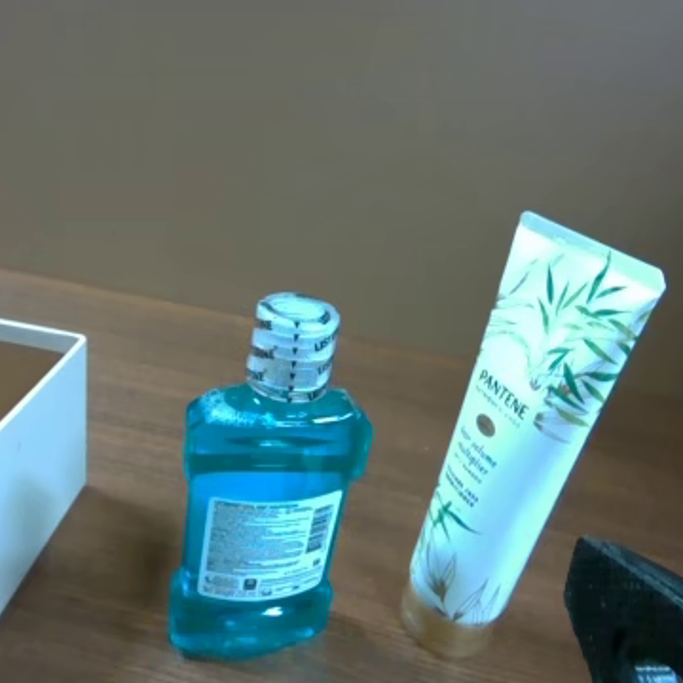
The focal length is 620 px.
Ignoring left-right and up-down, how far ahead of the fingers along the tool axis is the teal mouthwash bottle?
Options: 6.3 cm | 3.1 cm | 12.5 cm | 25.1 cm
12.5 cm
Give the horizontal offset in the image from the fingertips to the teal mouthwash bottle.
Left by 0.5 cm
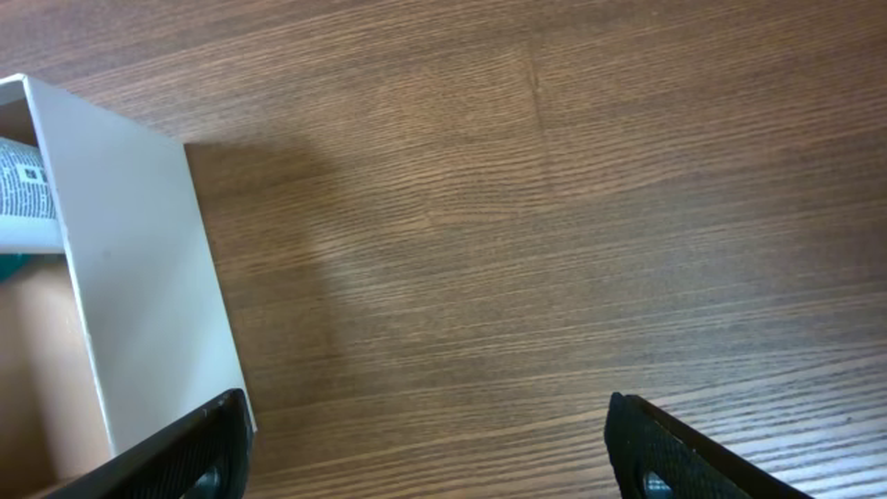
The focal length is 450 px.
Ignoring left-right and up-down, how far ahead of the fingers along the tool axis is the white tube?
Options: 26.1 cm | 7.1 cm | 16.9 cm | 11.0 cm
11.0 cm
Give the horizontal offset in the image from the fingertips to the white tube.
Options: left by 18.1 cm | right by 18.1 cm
left by 18.1 cm
